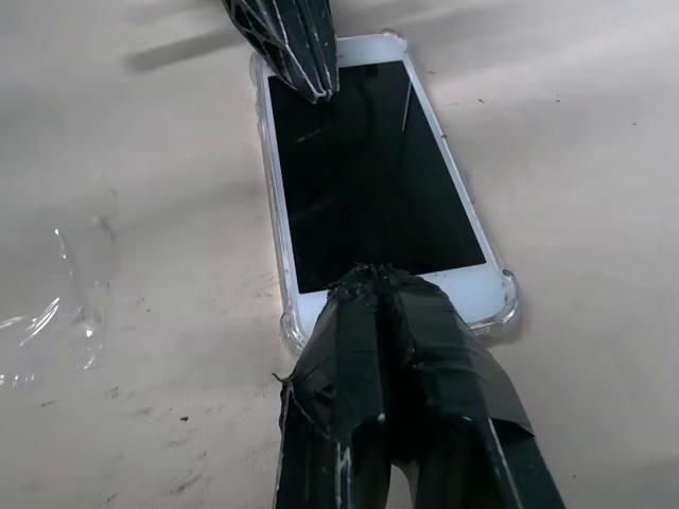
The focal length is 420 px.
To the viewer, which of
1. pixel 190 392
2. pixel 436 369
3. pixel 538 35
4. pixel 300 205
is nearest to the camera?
pixel 436 369

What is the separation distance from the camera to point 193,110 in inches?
5.06

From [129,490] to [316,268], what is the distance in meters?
0.059

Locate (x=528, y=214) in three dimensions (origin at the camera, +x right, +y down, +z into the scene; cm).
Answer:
(5.1, -1.1, 10.9)

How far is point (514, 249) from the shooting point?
0.345ft

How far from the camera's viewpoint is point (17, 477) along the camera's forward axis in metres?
0.080

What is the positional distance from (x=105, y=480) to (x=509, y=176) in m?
0.119

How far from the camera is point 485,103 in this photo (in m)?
0.129

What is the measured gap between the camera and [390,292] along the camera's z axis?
0.077 meters

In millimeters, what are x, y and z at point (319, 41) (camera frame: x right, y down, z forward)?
(-5, -64, 124)

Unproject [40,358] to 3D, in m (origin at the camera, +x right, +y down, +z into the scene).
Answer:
(-0.067, 0.024, 0.093)

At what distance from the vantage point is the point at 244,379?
91 millimetres

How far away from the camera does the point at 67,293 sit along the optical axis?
0.102 metres

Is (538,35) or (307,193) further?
(538,35)

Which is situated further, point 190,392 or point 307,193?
point 307,193

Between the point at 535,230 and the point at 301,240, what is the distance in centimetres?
6.0

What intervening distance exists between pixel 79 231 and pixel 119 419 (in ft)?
0.170

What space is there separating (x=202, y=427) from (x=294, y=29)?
4.31 inches

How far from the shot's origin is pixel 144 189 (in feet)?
0.380

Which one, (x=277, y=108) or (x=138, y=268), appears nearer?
(x=138, y=268)

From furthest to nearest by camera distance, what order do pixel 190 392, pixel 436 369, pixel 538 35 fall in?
1. pixel 538 35
2. pixel 190 392
3. pixel 436 369

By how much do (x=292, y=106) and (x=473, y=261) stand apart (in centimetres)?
7.0

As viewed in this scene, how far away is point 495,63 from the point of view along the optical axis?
0.138 metres
